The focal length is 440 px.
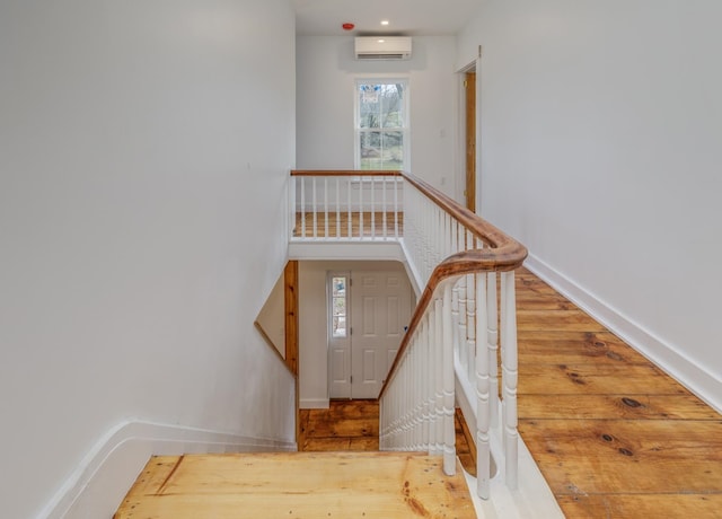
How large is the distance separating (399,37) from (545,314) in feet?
14.9

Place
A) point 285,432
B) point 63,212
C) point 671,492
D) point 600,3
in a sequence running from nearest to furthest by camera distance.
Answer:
1. point 63,212
2. point 671,492
3. point 600,3
4. point 285,432

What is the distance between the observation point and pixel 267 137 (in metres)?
3.55

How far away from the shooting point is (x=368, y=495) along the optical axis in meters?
1.32

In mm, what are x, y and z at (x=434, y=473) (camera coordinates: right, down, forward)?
(227, 656, 1351)

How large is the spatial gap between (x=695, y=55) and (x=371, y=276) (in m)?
4.74

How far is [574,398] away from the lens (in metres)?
1.83

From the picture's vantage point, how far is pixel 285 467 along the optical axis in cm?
150

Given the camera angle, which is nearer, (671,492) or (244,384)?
(671,492)

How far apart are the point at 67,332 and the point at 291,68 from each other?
4.14 meters

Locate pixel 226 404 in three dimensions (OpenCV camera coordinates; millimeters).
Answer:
(-767, 825, 2506)

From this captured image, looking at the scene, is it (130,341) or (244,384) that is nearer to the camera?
(130,341)

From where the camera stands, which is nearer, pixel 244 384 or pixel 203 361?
pixel 203 361

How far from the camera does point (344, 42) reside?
600 centimetres

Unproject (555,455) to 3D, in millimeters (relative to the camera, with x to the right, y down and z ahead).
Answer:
(650, 654, 1472)

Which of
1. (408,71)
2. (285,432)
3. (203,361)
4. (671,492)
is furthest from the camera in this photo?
(408,71)

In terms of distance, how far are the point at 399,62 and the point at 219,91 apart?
14.4 feet

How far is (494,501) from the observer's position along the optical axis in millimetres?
1174

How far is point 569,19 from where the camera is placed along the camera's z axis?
9.61 ft

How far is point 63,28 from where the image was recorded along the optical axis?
43.9 inches

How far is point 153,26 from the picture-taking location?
1.56m

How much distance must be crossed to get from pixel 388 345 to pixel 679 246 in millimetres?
4699

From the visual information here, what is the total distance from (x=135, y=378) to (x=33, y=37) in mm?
1019
